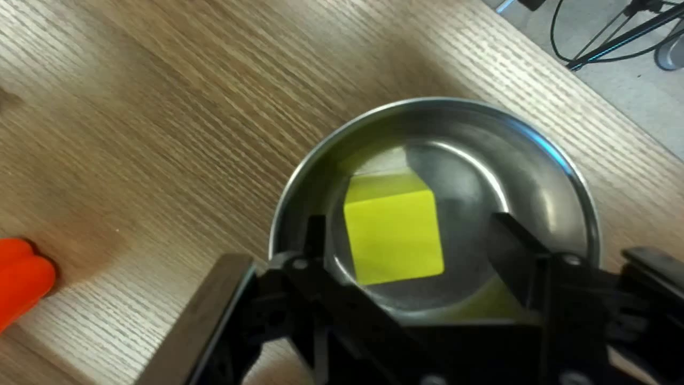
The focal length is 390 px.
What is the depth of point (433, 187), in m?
0.192
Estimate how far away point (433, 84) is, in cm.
18.4
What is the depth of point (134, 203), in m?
0.206
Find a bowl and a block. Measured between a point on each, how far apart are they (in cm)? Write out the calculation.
Bowl: at (580, 184), depth: about 15.4 cm
Block: at (396, 239), depth: about 14.7 cm
Gap across the image: about 7.6 cm
Depth gap = 15.4 - 14.7 = 0.7 cm
Total distance = sqrt(gap across the image^2 + depth gap^2) = sqrt(7.6^2 + 0.7^2) = 7.6 cm
